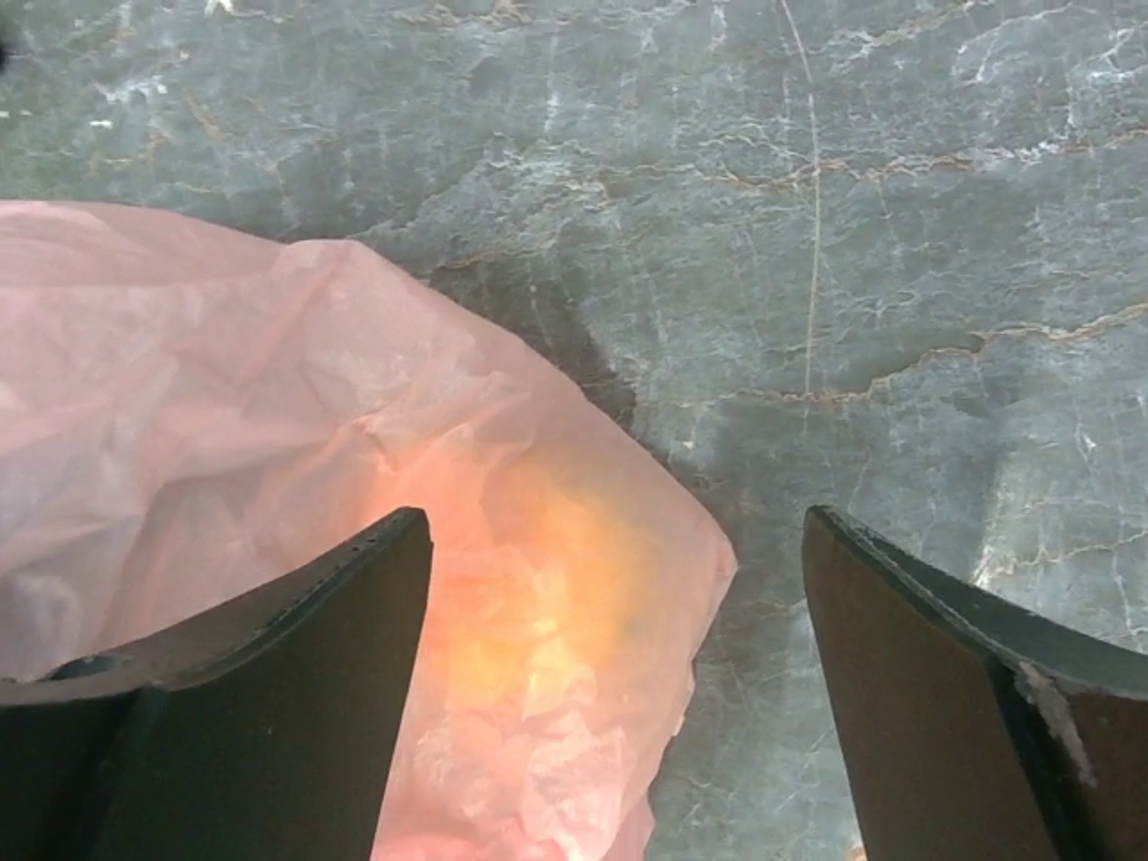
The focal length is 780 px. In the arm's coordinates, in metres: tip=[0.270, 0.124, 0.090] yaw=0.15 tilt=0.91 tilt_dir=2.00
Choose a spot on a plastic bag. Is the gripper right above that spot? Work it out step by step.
Plastic bag: at (174, 393)
Spot straight below the gripper: (714, 486)
Offset right in the picture: about -0.097 m
Offset up in the picture: about 0.025 m
Picture right, in the arm's axes = (cos(yaw), sin(yaw)) = (cos(0.15), sin(0.15)) = (0.989, 0.149)
Picture up, in the arm's axes = (-sin(yaw), cos(yaw)) = (-0.149, 0.989)
Move = offset right * picture right + offset up * picture up = -0.097 * (0.989, 0.149) + 0.025 * (-0.149, 0.989) = (-0.100, 0.010) m
New position = tip + move = (0.270, 0.124) + (-0.100, 0.010) = (0.170, 0.134) m
Distance to move = sqrt((-0.100)^2 + 0.010^2) = 0.100 m
Lined up (within 0.02 m)? 0.100 >= 0.02, so no
